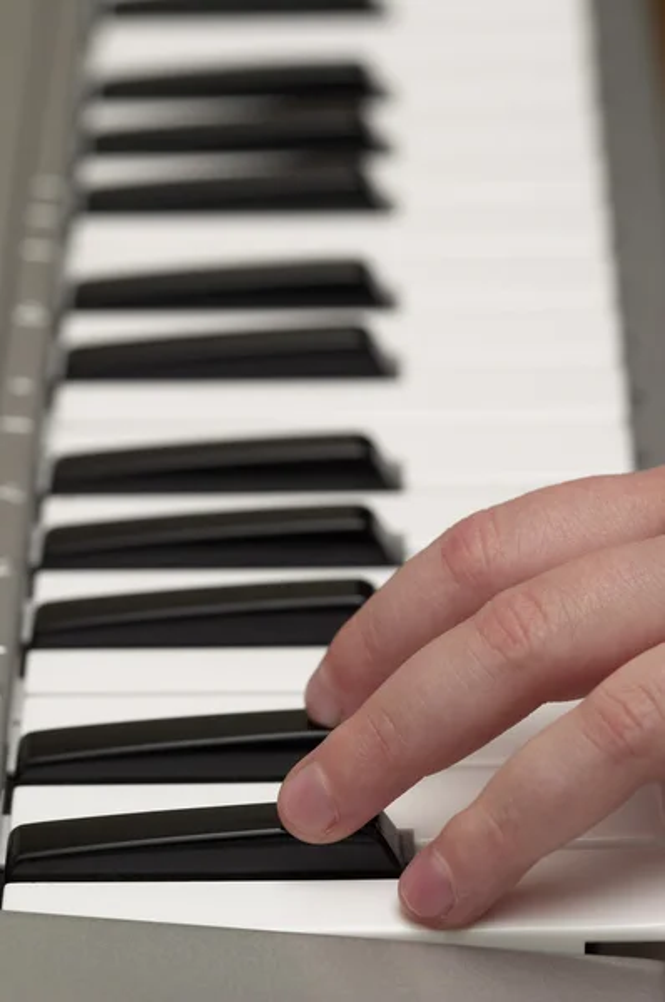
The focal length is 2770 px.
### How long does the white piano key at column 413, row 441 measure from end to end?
14.3 cm

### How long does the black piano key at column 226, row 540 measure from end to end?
8.3 cm

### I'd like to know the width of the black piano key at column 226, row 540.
1.3 cm

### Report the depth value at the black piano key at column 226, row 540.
65.9 cm

